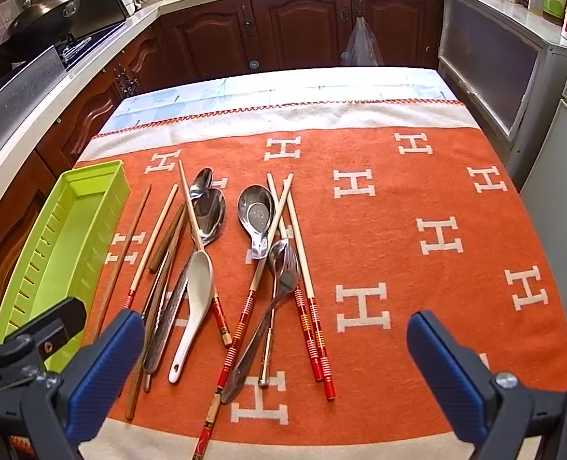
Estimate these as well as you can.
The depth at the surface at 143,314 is 281 millimetres.
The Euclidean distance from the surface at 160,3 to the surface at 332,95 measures 1001 millimetres.
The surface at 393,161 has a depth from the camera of 370 millimetres.
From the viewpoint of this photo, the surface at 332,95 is 486 millimetres away.
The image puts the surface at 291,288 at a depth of 281 millimetres.
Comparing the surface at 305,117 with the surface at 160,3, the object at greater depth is the surface at 160,3.
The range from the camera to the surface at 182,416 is 223 millimetres.
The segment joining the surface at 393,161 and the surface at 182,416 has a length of 357 millimetres.
